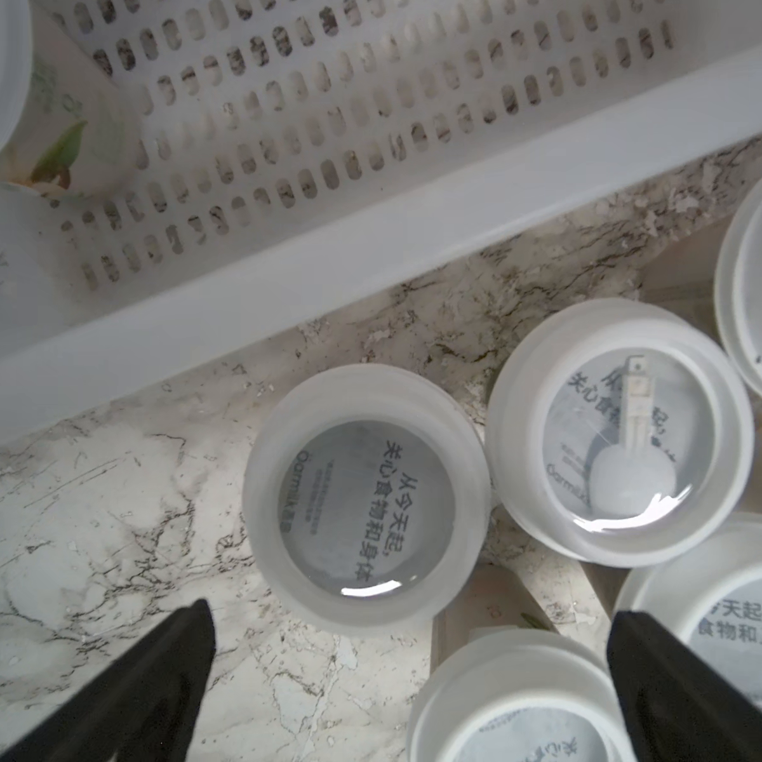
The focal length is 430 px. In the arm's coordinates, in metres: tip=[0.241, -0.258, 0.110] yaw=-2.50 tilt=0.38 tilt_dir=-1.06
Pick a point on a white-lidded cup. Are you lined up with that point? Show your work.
White-lidded cup: pixel (366, 494)
Spot straight below the gripper: (405, 581)
Offset right in the image ≈ -0.010 m
Offset up in the image ≈ 0.023 m
Image right, in the arm's axes = (cos(yaw), sin(yaw)) = (cos(-2.50), sin(-2.50)) = (-0.801, -0.598)
Image up, in the arm's axes = (-sin(yaw), cos(yaw)) = (0.598, -0.801)
Move = offset right * image right + offset up * image up = -0.010 * (-0.801, -0.598) + 0.023 * (0.598, -0.801) = (0.022, -0.012) m
New position = tip + move = (0.241, -0.258) + (0.022, -0.012) = (0.263, -0.270) m
Length of the move = sqrt(0.022^2 + (-0.012)^2) = 0.025 m
Lined up (within 0.02 m)? 0.025 >= 0.02, so no
